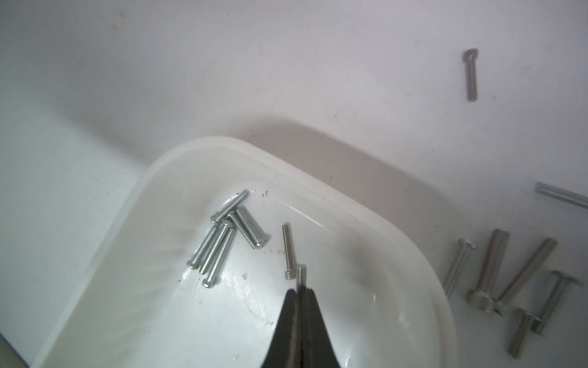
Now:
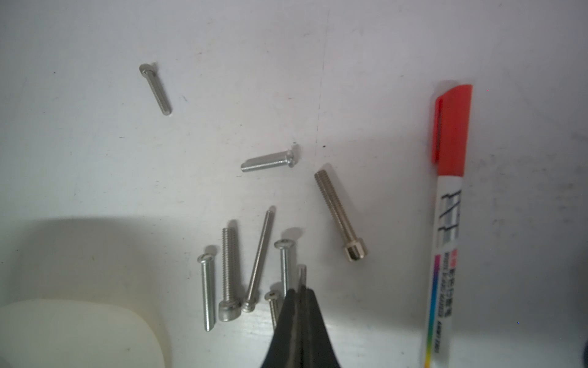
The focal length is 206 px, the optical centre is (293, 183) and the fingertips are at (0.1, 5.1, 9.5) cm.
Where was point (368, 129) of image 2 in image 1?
out of view
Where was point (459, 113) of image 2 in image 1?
out of view
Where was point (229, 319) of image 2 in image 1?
[477, 306]
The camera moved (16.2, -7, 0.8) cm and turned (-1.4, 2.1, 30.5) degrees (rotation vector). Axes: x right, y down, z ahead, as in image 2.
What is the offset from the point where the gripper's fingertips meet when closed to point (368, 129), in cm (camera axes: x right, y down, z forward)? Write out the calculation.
Same point in image 1: out of view, so can't triangulate
Depth ≈ 11.6 cm
Right of the camera ≈ 4.2 cm
Down from the camera ≈ -2.8 cm
From the fingertips = (right, down, depth) - fingertips = (4.2, -2.8, 11.6) - (0.1, 5.1, 9.5) = (4.1, -7.9, 2.1) cm
Would closing now pinch that exact spot? no
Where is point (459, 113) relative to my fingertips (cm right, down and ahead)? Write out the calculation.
Same point in image 1: out of view, so can't triangulate
Depth ≈ 9.9 cm
Right of the camera ≈ 8.0 cm
Down from the camera ≈ -3.1 cm
From the fingertips = (right, down, depth) - fingertips = (8.0, -3.1, 9.9) - (0.1, 5.1, 9.5) = (7.9, -8.2, 0.4) cm
Would closing now pinch that exact spot? no
